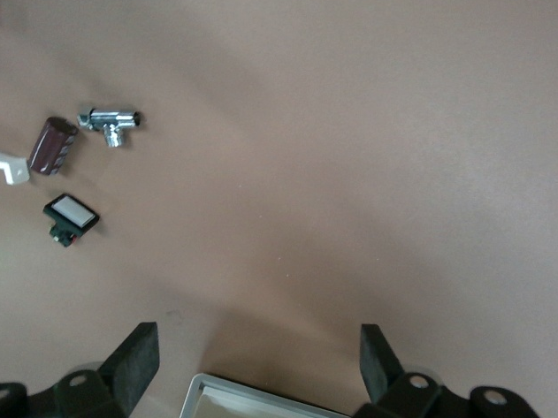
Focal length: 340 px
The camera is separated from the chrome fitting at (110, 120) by 348 millimetres.
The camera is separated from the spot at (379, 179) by 364 millimetres.
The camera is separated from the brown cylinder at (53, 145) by 362 millimetres.
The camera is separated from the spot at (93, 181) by 400 millimetres.
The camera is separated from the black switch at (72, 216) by 393 millimetres.
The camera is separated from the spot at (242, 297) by 447 millimetres.
